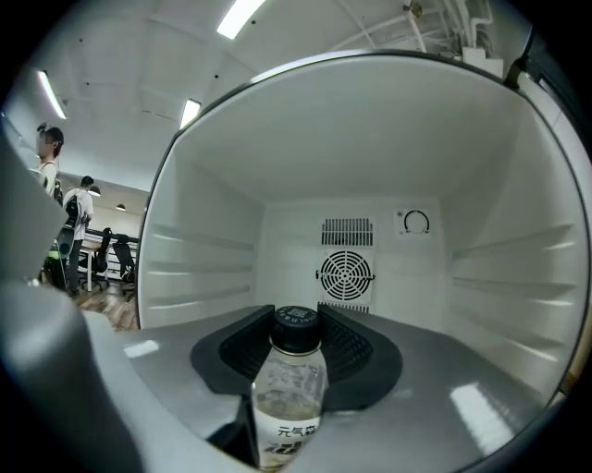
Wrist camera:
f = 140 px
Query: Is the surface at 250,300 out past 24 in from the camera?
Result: no
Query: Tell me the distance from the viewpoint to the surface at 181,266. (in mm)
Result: 138 mm
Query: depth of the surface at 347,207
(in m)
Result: 0.232 m
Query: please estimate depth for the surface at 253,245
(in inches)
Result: 10.6 in
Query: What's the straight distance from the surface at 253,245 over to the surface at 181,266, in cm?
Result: 14.2 cm
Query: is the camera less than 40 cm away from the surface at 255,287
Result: yes
